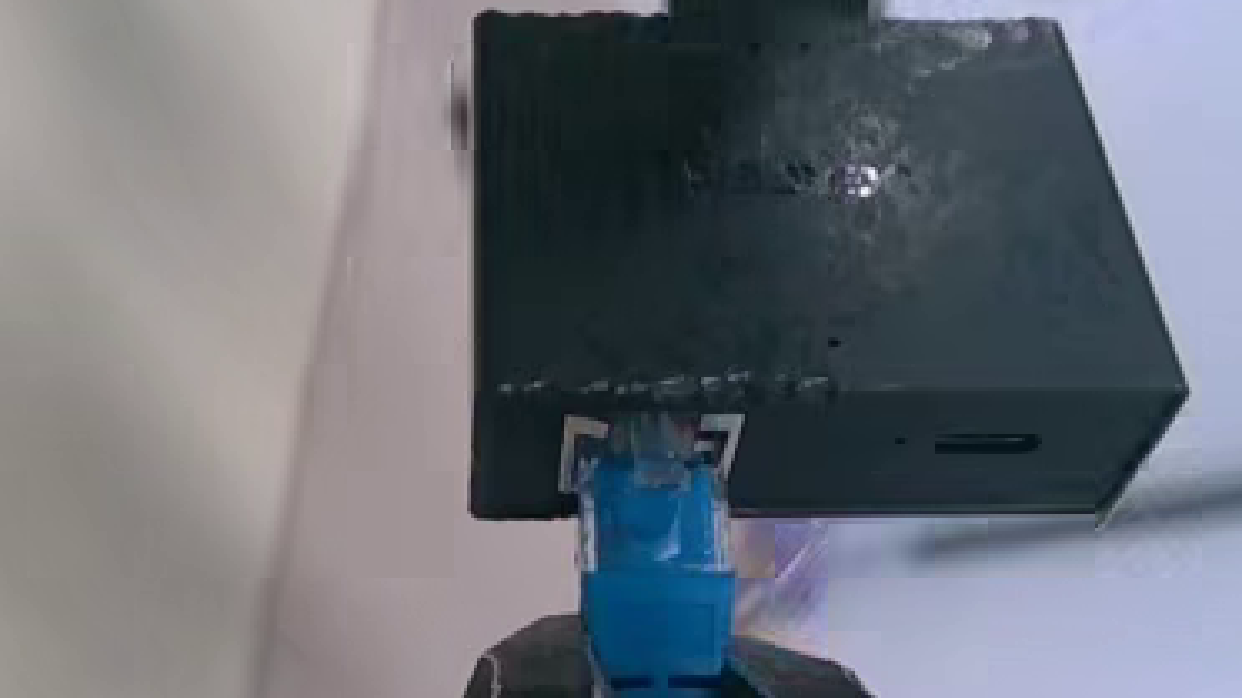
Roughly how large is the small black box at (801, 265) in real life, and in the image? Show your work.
Actual size ≈ 5.7 cm
Endpoints: (475, 265), (1143, 265)
Size in the image = 1143 - 475 = 668 px
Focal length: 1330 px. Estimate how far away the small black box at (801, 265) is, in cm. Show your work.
Depth = focal length · actual size / size in the image = 1330 · 5.7 / 668 = 11.3 cm
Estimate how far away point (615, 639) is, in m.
0.092
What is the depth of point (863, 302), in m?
0.110
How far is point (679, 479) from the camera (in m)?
0.100
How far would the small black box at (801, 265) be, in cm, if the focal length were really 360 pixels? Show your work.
Depth = focal length · actual size / size in the image = 360 · 5.7 / 668 = 3.1 cm
